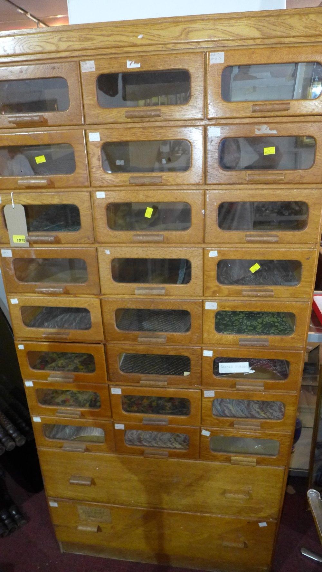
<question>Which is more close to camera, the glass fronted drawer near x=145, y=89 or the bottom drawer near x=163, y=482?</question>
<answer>The glass fronted drawer, I think.</answer>
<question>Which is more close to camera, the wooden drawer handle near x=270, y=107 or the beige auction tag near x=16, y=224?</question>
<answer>The wooden drawer handle, I think.</answer>
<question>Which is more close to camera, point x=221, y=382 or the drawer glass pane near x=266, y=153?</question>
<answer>The drawer glass pane near x=266, y=153, I think.</answer>
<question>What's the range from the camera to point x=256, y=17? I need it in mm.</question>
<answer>Close to 1125 millimetres.</answer>
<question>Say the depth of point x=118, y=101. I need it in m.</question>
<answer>1.260 metres from the camera.</answer>
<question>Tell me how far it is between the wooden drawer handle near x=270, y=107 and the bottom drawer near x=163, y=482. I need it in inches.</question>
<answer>~47.5 inches</answer>
